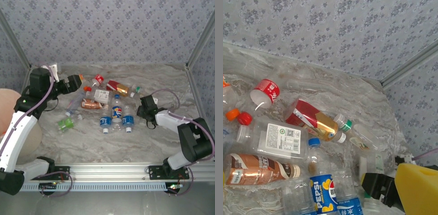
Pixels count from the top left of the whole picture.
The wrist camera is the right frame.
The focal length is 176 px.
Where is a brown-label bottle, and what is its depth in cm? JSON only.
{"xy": [257, 169], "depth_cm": 33.7}
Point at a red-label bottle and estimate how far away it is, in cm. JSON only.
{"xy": [265, 91], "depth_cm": 42.9}
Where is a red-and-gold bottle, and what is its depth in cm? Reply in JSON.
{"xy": [311, 120], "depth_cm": 45.9}
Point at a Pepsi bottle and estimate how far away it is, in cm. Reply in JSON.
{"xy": [321, 190], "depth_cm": 38.9}
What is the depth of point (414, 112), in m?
0.80
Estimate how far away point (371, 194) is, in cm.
42.3
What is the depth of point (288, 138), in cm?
41.4
